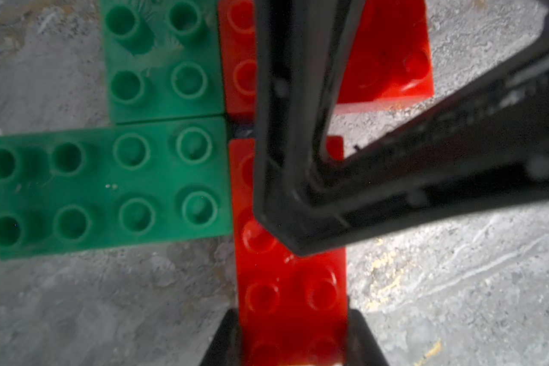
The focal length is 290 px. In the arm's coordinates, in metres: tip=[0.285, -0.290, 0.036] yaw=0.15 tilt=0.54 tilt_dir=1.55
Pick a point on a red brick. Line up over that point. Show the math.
Red brick: at (293, 287)
Spot straight below the gripper: (290, 298)
Error right in the picture ≈ -0.003 m
Error up in the picture ≈ 0.017 m
Picture right, in the arm's axes = (cos(yaw), sin(yaw)) = (cos(0.15), sin(0.15)) = (0.989, 0.149)
Picture up, in the arm's axes = (-sin(yaw), cos(yaw)) = (-0.149, 0.989)
Move = error right × picture right + error up × picture up = -0.003 × (0.989, 0.149) + 0.017 × (-0.149, 0.989) = (-0.005, 0.016) m
New position = tip + move = (0.285, -0.290) + (-0.005, 0.016) = (0.280, -0.274) m
Distance to move = √((-0.005)² + 0.016²) = 0.017 m
Lined up before the move (within 0.02 m)? 0.017 < 0.02, so yes
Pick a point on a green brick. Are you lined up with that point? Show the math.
Green brick: at (163, 19)
Spot straight below the gripper: (290, 298)
Error right in the picture ≈ -0.040 m
Error up in the picture ≈ 0.090 m
Picture right, in the arm's axes = (cos(yaw), sin(yaw)) = (cos(0.15), sin(0.15)) = (0.989, 0.149)
Picture up, in the arm's axes = (-sin(yaw), cos(yaw)) = (-0.149, 0.989)
Move = error right × picture right + error up × picture up = -0.040 × (0.989, 0.149) + 0.090 × (-0.149, 0.989) = (-0.053, 0.083) m
New position = tip + move = (0.285, -0.290) + (-0.053, 0.083) = (0.232, -0.207) m
Distance to move = √((-0.053)² + 0.083²) = 0.098 m
Lined up (within 0.02 m)? 0.098 ≥ 0.02, so no
